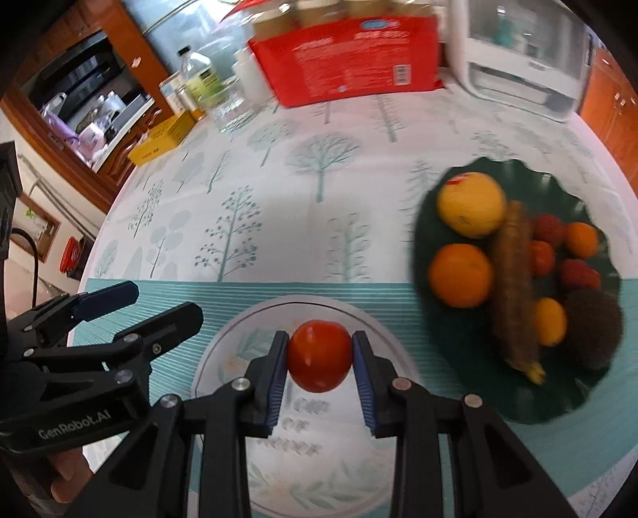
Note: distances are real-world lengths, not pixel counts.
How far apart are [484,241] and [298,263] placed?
0.531ft

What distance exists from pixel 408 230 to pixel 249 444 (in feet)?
0.757

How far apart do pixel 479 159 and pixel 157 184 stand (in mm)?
508

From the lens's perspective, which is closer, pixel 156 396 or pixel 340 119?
pixel 156 396

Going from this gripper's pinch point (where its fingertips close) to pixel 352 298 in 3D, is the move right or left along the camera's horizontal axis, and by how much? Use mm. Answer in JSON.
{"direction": "right", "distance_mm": 25}

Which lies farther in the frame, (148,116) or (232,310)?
(148,116)

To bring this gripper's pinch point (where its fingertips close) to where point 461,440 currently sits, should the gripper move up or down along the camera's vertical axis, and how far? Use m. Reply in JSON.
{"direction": "down", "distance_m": 0.017}

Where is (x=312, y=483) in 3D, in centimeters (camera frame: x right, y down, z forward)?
(-0.6, 16.2, 13.7)

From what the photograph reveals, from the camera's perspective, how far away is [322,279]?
0.672 feet

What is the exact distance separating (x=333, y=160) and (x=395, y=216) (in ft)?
0.352

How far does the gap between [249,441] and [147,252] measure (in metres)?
0.288

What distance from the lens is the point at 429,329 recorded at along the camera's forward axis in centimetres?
14.3

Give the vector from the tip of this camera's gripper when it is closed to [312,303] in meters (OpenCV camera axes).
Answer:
(-0.007, -0.013, 0.070)

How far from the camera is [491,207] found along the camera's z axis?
0.142 m

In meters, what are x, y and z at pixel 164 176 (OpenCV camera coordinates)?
(-0.299, -0.189, 0.372)

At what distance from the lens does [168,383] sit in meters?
0.200

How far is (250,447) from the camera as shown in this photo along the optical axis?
159 mm

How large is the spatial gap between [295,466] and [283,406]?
5.3 centimetres

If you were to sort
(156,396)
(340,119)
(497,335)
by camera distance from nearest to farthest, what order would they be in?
(497,335) < (156,396) < (340,119)

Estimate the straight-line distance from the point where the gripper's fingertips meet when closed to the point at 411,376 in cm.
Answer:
8.0

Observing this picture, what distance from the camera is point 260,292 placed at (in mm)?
215

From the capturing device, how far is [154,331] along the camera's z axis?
91 millimetres

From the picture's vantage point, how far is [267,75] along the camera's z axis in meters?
0.282

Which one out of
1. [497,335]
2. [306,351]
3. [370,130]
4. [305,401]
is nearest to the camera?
[306,351]

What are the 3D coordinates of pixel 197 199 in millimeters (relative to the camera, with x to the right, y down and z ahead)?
(-171, -105, 300)

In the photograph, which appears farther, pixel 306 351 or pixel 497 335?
pixel 497 335

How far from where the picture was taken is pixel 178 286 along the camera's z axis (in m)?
0.246
